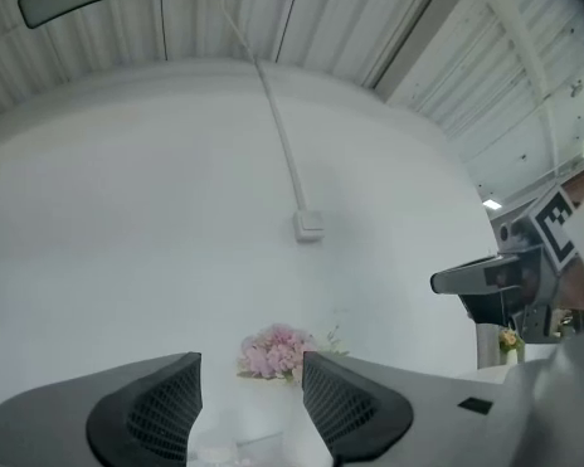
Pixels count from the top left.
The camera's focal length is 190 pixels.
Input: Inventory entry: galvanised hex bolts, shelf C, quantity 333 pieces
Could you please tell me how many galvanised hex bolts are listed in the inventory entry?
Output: 333 pieces
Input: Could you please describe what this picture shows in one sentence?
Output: A gripper with dark, textured fingertips points toward a white wall with pink flowers in front of it, while a cable runs up the wall to a ribbed ceiling and part of another gripper-like device shows at the right.
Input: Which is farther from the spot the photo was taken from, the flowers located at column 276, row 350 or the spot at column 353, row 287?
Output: spot at column 353, row 287
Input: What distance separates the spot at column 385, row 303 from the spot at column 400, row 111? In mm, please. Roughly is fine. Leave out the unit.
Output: 1639
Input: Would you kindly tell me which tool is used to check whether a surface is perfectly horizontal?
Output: A spirit level
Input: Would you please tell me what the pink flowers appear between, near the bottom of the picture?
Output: The two dark gripper fingertips
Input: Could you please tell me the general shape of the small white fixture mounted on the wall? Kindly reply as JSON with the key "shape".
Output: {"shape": "square"}
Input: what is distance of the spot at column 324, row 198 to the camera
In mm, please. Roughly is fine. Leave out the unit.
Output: 701
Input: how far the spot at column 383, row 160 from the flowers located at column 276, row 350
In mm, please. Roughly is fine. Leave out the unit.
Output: 1021
